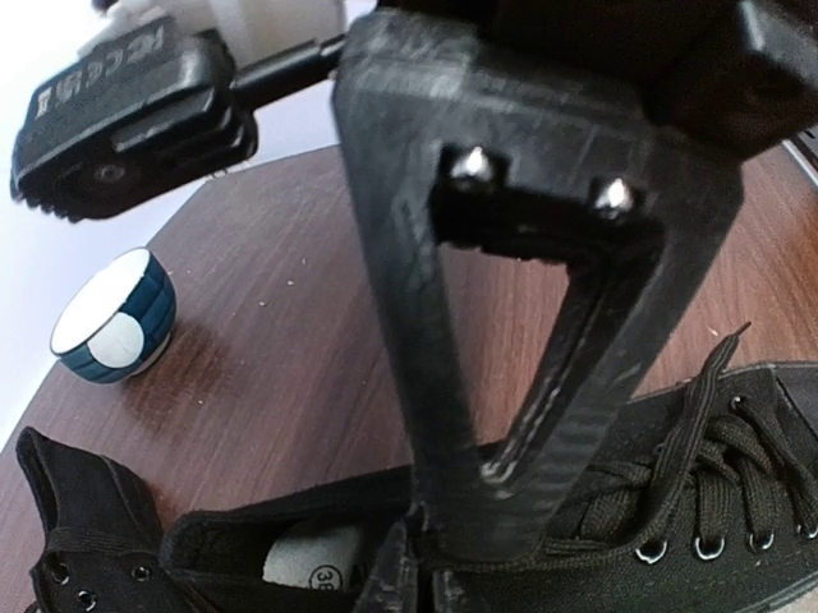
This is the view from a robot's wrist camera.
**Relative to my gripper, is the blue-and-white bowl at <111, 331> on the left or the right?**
left

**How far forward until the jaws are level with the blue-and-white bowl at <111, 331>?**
approx. 14.6 centimetres

